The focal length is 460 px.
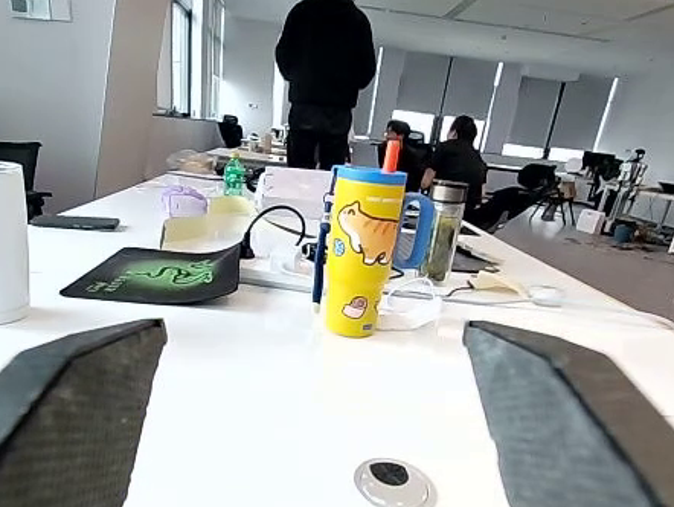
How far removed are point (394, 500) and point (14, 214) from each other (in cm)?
47.1

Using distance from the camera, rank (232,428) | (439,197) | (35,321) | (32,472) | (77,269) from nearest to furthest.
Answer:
1. (32,472)
2. (232,428)
3. (35,321)
4. (77,269)
5. (439,197)

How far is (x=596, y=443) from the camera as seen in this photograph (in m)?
0.058

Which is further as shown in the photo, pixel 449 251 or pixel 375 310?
pixel 449 251

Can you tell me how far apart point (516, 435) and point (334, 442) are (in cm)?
31.4

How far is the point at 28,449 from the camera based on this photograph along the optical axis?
2.10 inches

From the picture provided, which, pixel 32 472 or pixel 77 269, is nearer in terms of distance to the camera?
pixel 32 472

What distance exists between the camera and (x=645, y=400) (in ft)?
0.206

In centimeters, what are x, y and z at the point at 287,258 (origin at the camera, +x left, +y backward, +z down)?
(7.9, -72.6, 0.9)

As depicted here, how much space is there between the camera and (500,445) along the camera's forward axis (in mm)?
81

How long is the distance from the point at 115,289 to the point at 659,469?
67.4 centimetres

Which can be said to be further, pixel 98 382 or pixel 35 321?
pixel 35 321

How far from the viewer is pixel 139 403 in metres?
0.083

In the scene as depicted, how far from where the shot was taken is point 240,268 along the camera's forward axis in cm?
72.4

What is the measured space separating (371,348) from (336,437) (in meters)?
0.188

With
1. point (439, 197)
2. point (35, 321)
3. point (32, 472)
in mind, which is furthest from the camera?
point (439, 197)

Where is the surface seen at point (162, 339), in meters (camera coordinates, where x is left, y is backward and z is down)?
(0.037, -0.094, 0.018)

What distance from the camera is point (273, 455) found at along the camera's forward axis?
1.107ft

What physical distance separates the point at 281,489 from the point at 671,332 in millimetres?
717

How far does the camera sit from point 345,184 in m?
0.544

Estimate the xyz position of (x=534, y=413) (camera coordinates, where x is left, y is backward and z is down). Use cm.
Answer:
(-3.0, -7.1, 2.5)

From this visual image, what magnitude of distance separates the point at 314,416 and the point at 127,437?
337mm

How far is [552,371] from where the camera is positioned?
0.069 m
